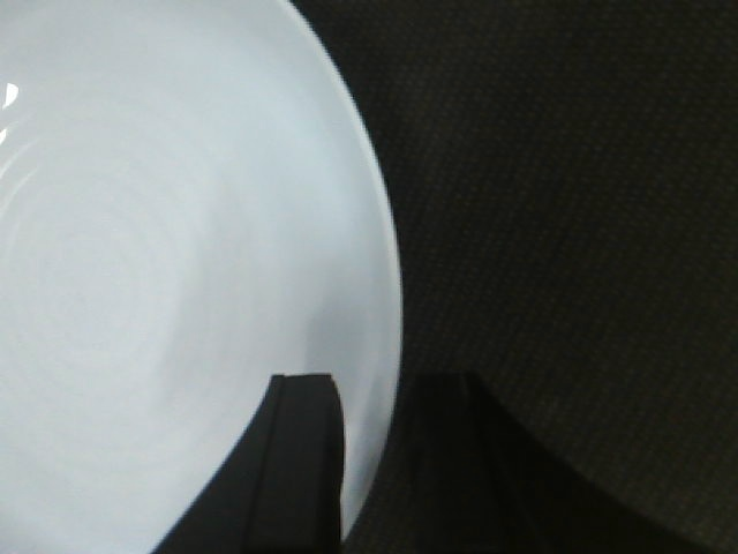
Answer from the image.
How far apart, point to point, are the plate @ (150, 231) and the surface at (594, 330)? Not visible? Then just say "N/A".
10.6cm
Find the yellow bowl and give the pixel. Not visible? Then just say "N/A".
N/A
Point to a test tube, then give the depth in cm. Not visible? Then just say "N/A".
N/A
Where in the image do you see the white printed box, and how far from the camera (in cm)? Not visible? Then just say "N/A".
N/A
